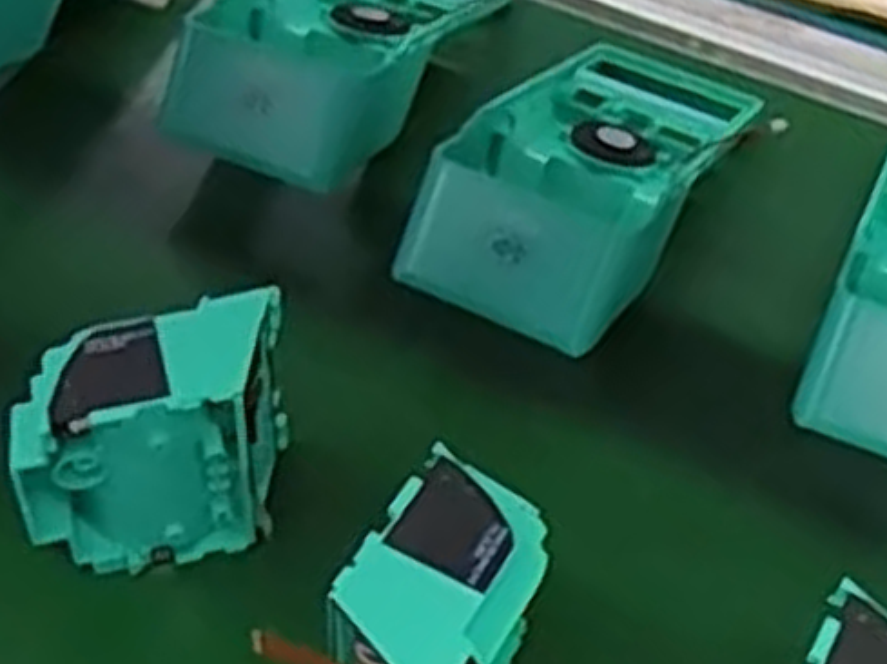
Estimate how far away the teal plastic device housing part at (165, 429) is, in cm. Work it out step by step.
Endpoints: (149, 315), (148, 569)
Physical span ~ 7.5 cm
Apparent span = sqrt((149 - 148)**2 + (569 - 315)**2) = 254 px
Focal length ~ 1330 px
Depth = focal length * physical span / apparent span = 1330 * 7.5 / 254 = 39.3 cm
